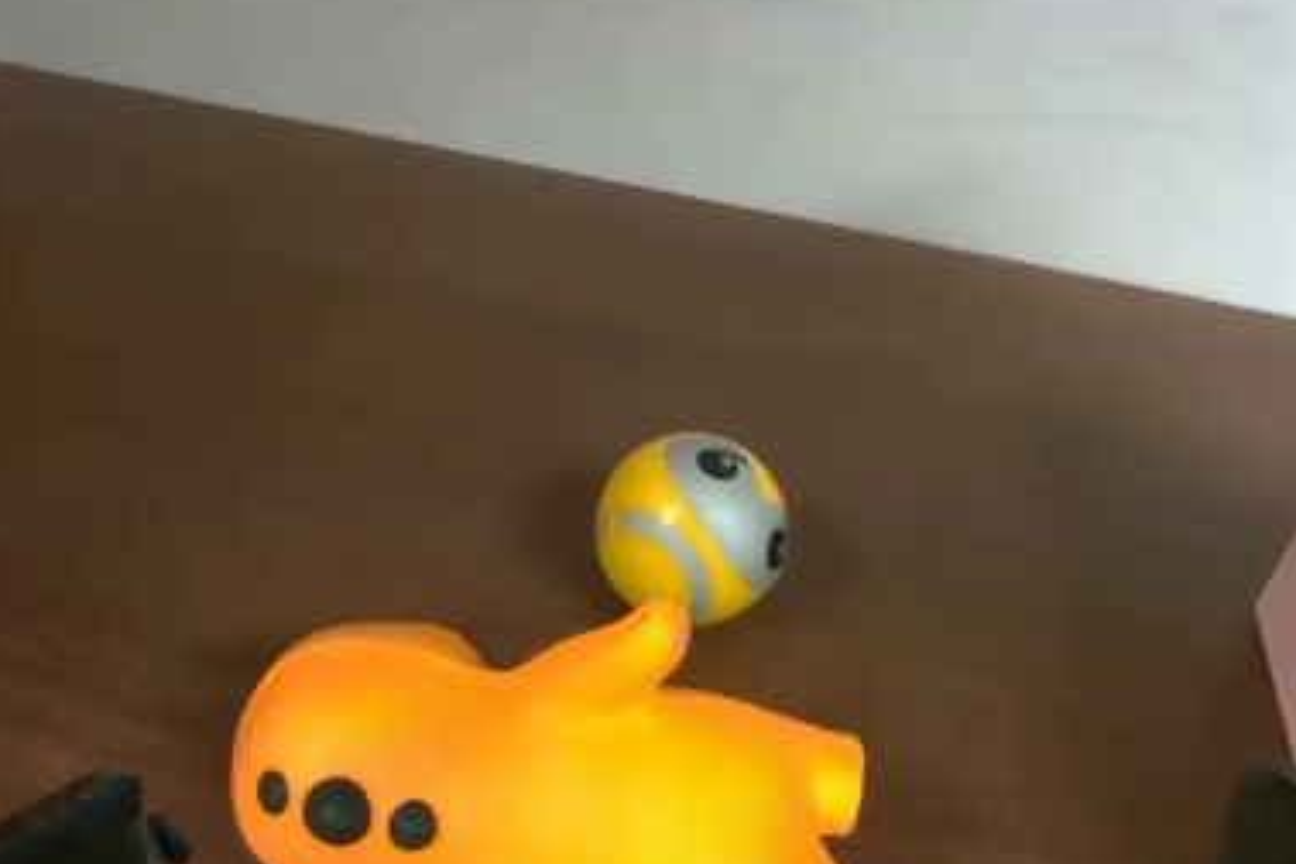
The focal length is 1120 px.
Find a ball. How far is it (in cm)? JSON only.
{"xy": [690, 509], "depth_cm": 30.7}
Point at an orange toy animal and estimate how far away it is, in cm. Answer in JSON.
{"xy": [570, 807], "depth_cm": 21.5}
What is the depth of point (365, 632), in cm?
25.7
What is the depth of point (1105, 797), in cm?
30.8
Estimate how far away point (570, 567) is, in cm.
35.7
